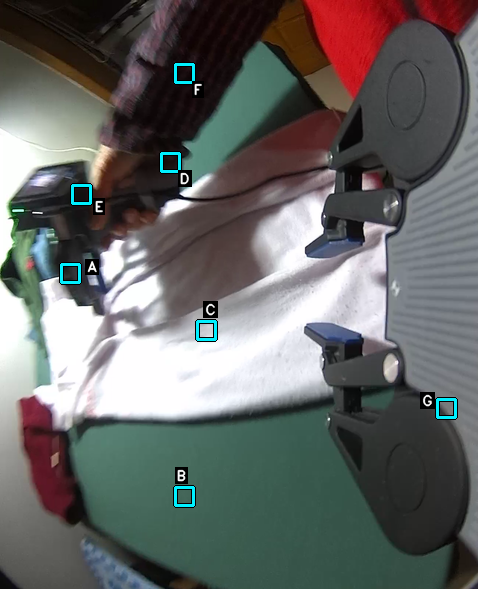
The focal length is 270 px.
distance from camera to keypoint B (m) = 0.220
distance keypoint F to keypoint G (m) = 0.269
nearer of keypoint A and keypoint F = keypoint F
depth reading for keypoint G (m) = 0.039
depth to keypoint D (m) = 0.228
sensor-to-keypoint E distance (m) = 0.203
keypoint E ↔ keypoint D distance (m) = 0.087
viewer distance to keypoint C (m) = 0.237
